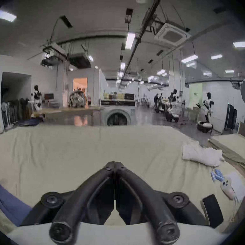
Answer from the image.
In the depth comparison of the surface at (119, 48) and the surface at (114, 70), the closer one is the surface at (119, 48).
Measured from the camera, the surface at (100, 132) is 0.8 m away.
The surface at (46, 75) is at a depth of 3.8 m.
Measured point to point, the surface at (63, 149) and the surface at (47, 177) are 0.2 m apart.
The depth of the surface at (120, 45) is 5.5 m.
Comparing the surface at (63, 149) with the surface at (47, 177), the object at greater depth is the surface at (63, 149).
